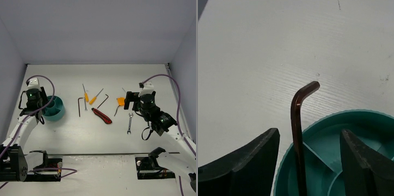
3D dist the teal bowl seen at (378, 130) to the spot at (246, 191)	16.3 centimeters
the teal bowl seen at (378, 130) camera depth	20.8 centimeters
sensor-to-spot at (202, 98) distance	30.2 centimeters
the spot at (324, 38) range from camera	31.2 centimeters
